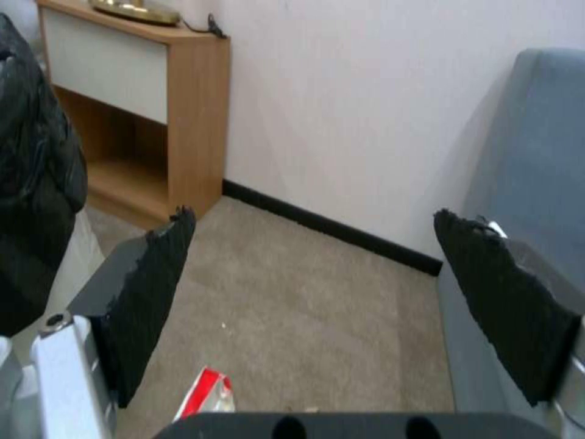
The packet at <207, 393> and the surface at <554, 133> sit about 86.9 centimeters from each other.
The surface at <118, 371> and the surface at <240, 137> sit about 105.4 centimeters from each other.
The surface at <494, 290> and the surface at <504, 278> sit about 0.6 centimeters from each other.
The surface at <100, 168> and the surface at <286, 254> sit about 65.9 centimeters from each other.
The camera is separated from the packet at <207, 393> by 56.0 centimeters.
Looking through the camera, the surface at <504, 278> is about 9.0 centimeters away.
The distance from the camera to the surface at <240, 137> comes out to 108.5 centimeters.
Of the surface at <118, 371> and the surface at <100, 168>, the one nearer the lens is the surface at <118, 371>.
